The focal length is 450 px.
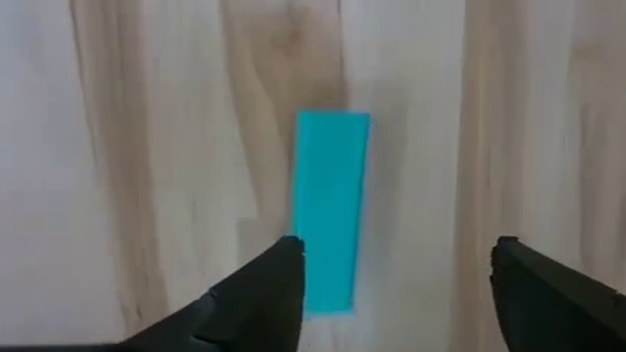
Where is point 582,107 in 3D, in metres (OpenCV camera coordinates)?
(0.111, -0.028, 0.173)

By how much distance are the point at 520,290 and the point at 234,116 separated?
10.8 centimetres

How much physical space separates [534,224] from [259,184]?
11.9 centimetres

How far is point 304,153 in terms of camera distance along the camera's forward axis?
0.151 meters

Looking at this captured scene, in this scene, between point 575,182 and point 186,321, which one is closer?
point 186,321

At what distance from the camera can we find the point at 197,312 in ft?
0.228

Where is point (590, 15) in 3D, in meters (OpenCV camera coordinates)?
(0.108, -0.063, 0.163)

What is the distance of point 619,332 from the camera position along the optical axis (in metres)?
0.057

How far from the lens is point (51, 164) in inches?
6.06

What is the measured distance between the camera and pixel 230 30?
14.9 centimetres

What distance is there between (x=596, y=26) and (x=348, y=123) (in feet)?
0.356

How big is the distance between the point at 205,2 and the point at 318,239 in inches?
3.45

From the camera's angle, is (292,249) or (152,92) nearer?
(292,249)

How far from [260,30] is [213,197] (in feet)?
0.197

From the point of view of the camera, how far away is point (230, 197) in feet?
0.539

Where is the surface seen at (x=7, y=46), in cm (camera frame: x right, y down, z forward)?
(-9.2, -3.9, 14.3)

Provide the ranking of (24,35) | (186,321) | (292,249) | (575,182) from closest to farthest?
(186,321) < (292,249) < (24,35) < (575,182)

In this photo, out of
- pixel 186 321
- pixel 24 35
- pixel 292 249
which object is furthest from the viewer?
pixel 24 35

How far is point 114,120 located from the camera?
0.501 feet

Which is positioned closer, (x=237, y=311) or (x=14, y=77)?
(x=237, y=311)

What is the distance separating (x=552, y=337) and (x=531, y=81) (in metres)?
0.122

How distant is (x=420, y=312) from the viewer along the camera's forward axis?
189 millimetres

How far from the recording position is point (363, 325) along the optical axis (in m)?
0.186
